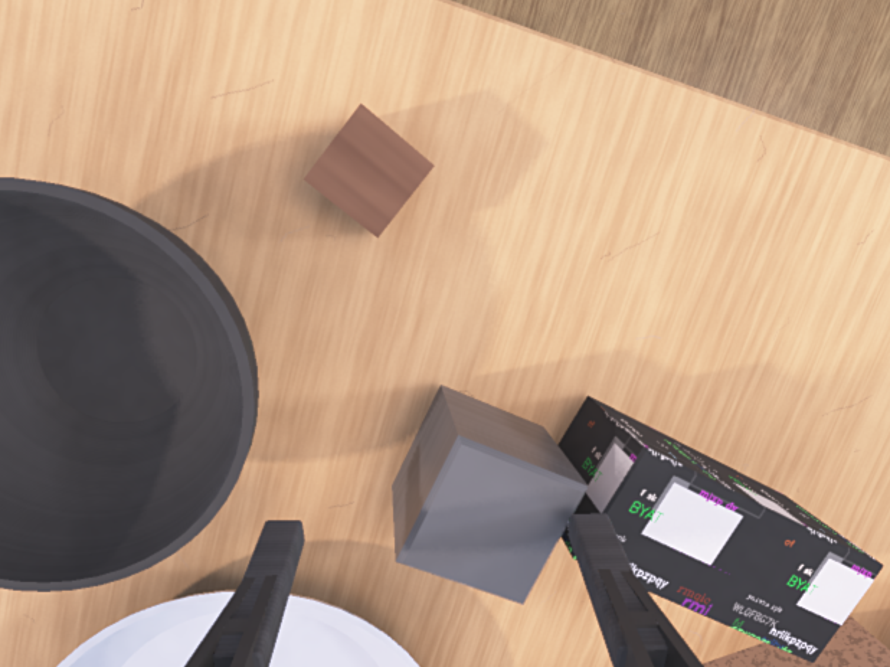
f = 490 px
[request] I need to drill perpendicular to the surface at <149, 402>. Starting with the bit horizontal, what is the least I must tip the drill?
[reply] 90°
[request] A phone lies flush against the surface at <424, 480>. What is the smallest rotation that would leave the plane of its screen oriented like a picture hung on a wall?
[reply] 0°
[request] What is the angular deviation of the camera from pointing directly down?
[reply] 17°
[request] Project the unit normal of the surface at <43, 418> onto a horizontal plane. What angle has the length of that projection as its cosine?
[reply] 52°
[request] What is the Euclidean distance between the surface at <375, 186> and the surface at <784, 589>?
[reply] 169 millimeters
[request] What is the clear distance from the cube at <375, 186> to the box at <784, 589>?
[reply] 91 millimeters
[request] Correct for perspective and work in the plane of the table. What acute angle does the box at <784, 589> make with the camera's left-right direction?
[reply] 29°
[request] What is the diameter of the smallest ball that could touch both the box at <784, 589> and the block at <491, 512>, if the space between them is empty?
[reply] 7 millimeters
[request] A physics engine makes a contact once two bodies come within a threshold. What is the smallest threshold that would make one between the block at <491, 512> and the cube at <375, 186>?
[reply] 54 millimeters
